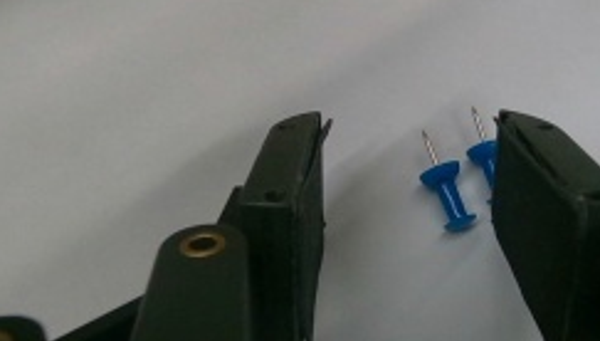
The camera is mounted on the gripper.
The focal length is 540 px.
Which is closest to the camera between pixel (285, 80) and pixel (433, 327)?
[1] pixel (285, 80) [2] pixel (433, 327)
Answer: [2] pixel (433, 327)
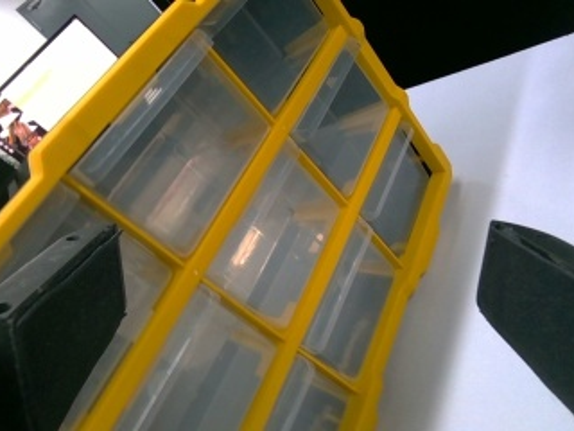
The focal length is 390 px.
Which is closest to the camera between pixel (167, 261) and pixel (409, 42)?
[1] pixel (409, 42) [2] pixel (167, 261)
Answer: [2] pixel (167, 261)
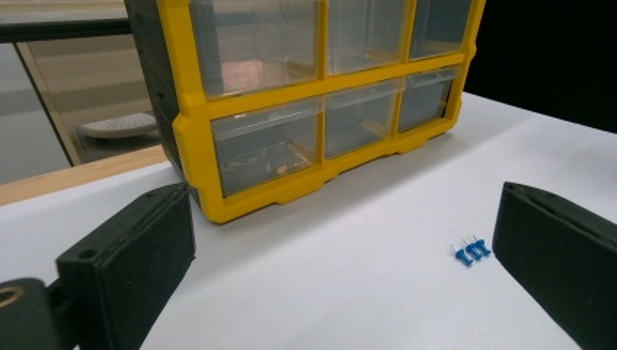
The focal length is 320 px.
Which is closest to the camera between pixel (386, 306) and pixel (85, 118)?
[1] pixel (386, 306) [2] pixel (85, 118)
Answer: [1] pixel (386, 306)
